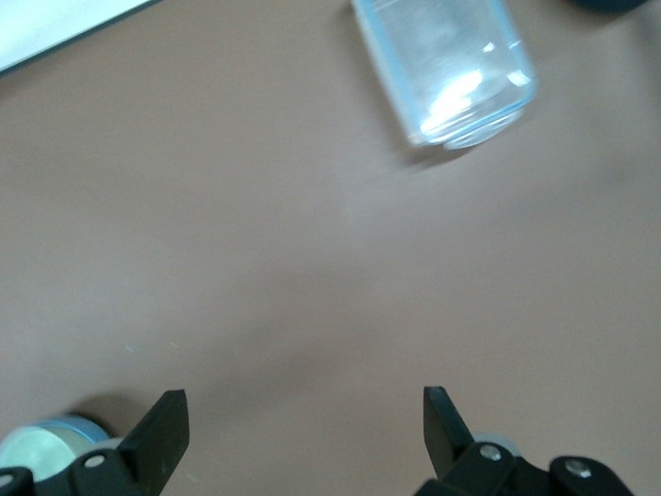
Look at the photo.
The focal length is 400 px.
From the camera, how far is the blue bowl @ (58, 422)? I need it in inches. Around 18.6 inches.
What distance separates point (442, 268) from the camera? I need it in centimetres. Close to 50.6 centimetres.
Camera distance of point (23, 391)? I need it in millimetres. 530 millimetres.
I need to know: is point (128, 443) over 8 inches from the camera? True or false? false
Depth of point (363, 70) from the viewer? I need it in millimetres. It's about 487 millimetres away.
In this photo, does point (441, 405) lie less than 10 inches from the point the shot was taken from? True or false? true
